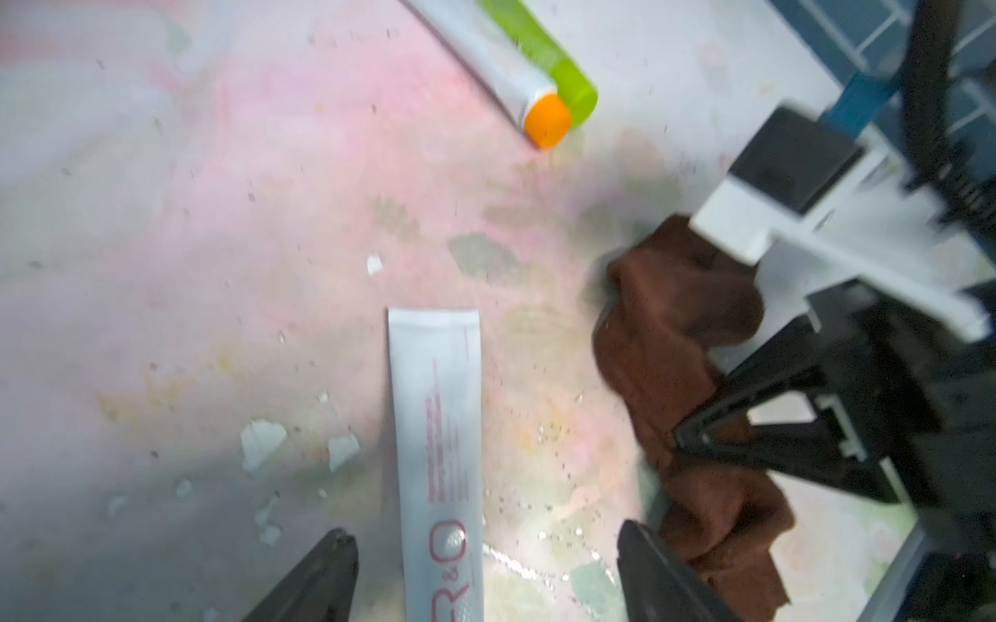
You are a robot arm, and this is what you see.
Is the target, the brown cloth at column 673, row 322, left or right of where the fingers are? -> right
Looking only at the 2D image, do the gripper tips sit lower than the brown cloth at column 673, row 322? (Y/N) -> Y
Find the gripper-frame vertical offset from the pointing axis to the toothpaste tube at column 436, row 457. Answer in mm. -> 41 down
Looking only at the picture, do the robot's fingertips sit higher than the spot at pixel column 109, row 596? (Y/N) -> Y
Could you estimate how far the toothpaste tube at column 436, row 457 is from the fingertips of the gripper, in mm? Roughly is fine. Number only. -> 77
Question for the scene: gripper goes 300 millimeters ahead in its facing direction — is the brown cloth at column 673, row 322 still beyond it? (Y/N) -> N
